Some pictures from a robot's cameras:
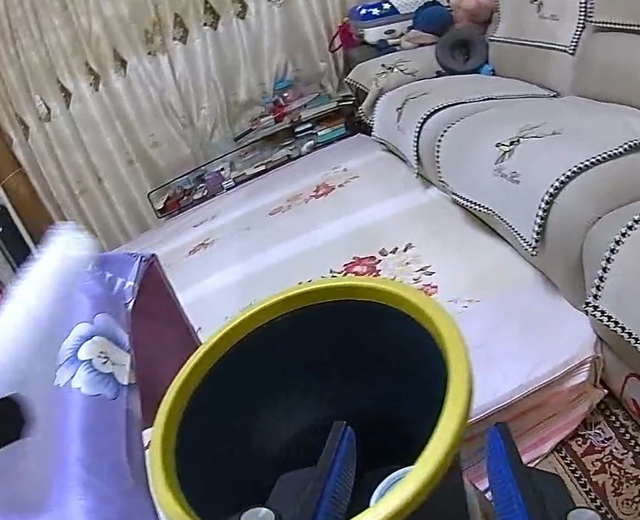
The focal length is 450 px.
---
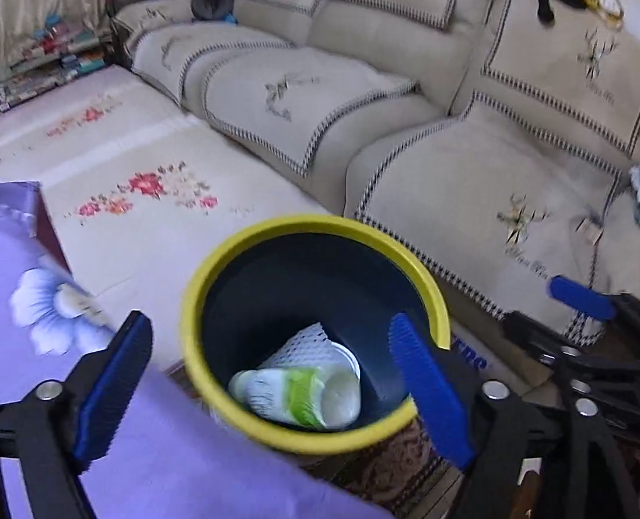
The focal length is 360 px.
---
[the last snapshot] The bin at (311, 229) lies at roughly 37.2 cm from the camera.
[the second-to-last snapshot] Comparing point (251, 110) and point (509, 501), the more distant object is point (251, 110).
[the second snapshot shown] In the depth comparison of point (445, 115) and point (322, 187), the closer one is point (322, 187).
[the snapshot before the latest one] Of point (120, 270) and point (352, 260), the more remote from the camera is point (352, 260).
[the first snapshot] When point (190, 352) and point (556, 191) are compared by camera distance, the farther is point (556, 191).
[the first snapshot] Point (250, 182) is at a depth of 242.3 cm.
